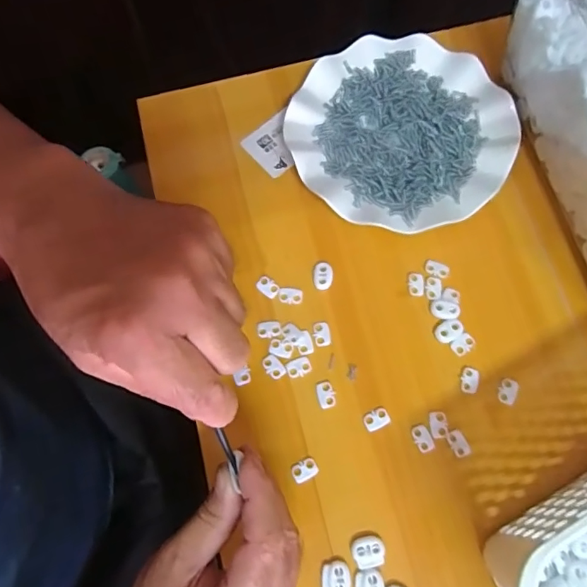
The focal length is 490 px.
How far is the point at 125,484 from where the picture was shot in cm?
42.7

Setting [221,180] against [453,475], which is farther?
[221,180]

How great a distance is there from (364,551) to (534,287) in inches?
9.31

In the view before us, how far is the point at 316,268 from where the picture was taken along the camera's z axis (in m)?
0.40

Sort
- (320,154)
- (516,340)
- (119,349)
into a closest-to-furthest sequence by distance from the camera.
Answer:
(119,349)
(516,340)
(320,154)

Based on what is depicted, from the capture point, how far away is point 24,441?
0.34 meters

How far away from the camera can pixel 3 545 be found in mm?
294

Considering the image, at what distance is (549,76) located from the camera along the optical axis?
368 millimetres

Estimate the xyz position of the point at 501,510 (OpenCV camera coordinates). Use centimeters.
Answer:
(14.4, 15.0, 34.2)

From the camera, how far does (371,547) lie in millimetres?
335

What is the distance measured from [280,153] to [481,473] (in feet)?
0.99

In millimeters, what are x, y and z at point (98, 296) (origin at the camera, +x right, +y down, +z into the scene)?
(-76, 1, 193)

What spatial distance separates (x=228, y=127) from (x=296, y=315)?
0.18 meters

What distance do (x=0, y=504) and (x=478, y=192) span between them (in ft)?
1.30

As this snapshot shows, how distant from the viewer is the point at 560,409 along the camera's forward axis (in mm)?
363

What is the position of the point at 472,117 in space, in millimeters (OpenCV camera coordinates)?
(154, -152, 426)

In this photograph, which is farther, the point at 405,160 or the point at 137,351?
the point at 405,160

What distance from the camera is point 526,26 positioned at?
376 mm

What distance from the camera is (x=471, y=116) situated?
16.76 inches

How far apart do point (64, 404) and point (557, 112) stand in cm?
44.3

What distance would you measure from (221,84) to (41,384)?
302 mm

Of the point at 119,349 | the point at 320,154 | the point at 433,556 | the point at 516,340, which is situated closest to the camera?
the point at 119,349
